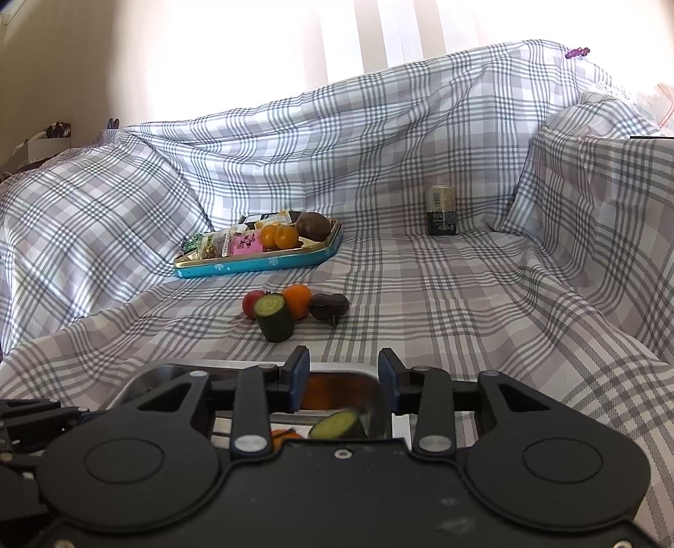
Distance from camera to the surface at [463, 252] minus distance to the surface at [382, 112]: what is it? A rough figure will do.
-4 inches
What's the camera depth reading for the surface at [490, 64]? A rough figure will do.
18 inches
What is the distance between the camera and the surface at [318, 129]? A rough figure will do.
24 inches
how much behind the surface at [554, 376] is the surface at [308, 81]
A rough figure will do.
18 inches
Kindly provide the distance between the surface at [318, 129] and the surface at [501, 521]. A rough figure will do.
27 inches
